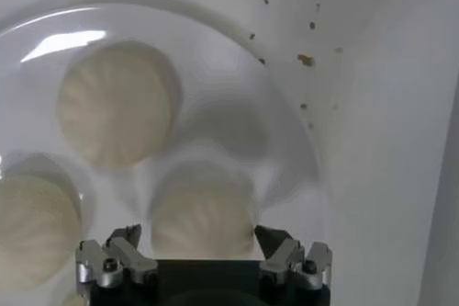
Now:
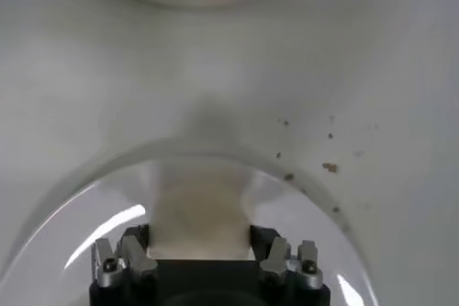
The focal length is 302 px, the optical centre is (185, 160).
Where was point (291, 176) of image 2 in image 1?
[263, 61]
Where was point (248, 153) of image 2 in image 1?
[218, 27]
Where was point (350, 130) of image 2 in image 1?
[335, 22]
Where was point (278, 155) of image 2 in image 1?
[252, 37]
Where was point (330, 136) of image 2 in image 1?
[312, 26]
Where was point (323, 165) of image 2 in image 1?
[298, 57]
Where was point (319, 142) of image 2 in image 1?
[298, 30]
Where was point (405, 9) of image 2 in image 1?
out of view
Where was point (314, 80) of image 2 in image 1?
out of view
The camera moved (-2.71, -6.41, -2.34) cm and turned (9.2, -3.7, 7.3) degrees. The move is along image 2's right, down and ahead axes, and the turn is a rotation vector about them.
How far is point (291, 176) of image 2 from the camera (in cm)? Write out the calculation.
Match in image 1: (263, 61)
Lens distortion: small
Without the rotation = (263, 61) rotated by (-9.2, 3.7, -7.3) degrees = (271, 101)
Disparity in y = 101 - 176 = -75 px
Pixels from centre = 101 - 160 = -59 px
Depth = (focal length · move down - pixels from centre · move ahead) / disparity = (302 · (-6.41) - (-59) · (-2.34)) / (-75) = (-1935.82 - 138.06) / (-75) = -2073.88 / (-75) = 27.7 cm
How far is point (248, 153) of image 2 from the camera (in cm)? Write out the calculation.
Match in image 1: (218, 27)
Lens distortion: small
Without the rotation = (218, 27) rotated by (-9.2, 3.7, -7.3) degrees = (222, 77)
Disparity in y = 77 - 153 = -76 px
Pixels from centre = 77 - 160 = -83 px
Depth = (focal length · move down - pixels from centre · move ahead) / disparity = (302 · (-6.41) - (-83) · (-2.34)) / (-76) = (-1935.82 - 194.22) / (-76) = -2130.04 / (-76) = 28.0 cm
